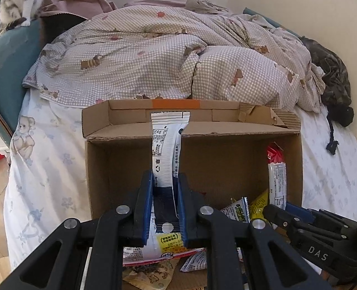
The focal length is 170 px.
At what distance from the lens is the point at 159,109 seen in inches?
12.77

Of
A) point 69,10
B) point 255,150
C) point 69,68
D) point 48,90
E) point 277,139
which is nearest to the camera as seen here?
point 277,139

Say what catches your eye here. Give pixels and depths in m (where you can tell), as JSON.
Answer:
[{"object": "white snack packet", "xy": [167, 147], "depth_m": 0.122}, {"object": "teal cushion", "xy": [9, 58]}, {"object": "open cardboard box", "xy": [106, 167]}, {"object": "dark garment", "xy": [332, 77]}, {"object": "rumpled checked quilt", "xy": [162, 55], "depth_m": 0.393}]

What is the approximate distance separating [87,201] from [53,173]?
95 millimetres

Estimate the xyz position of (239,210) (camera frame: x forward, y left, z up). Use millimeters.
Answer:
(219, -86, -93)

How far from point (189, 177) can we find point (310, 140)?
0.465 meters

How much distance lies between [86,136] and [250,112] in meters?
0.311

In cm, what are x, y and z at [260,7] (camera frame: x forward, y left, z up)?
(98.6, -73.8, 114.1)

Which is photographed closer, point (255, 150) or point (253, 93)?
point (255, 150)

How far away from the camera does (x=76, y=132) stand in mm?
331

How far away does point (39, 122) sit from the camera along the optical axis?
31.8cm

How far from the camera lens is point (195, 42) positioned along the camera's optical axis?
16.53 inches

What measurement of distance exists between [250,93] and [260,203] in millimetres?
258

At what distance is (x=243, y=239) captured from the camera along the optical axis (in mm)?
67

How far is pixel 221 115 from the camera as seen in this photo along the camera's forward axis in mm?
360

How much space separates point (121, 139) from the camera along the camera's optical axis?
151 millimetres

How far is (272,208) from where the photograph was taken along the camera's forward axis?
16.5 centimetres

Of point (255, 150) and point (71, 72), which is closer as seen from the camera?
point (255, 150)
